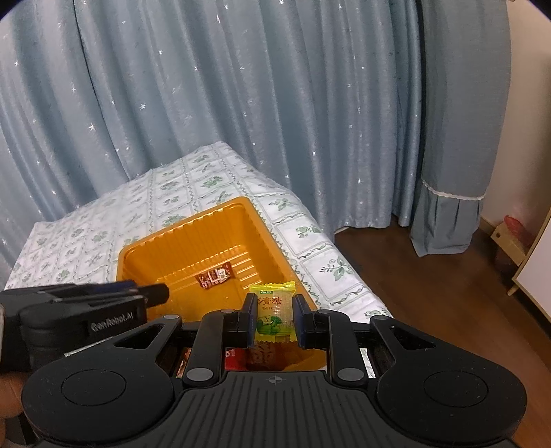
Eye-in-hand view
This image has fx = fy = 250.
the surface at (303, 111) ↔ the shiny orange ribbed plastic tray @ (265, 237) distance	69.2 centimetres
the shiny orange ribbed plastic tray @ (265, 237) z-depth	30.5 centimetres
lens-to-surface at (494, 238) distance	90.1 centimetres
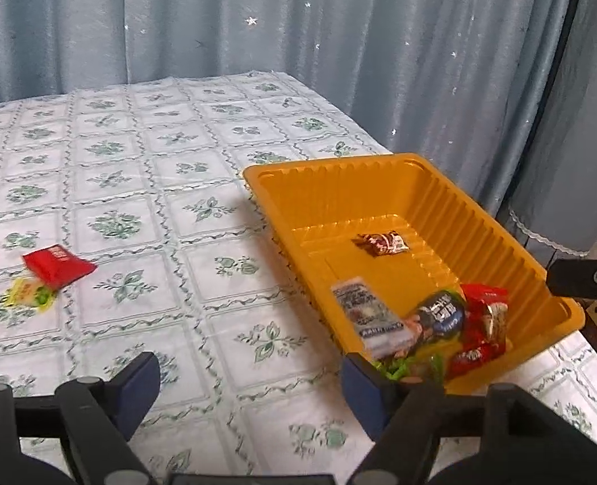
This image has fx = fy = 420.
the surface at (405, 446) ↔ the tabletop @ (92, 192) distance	45.5 centimetres
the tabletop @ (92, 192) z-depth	43.8 centimetres
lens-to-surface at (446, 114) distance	127.8 centimetres
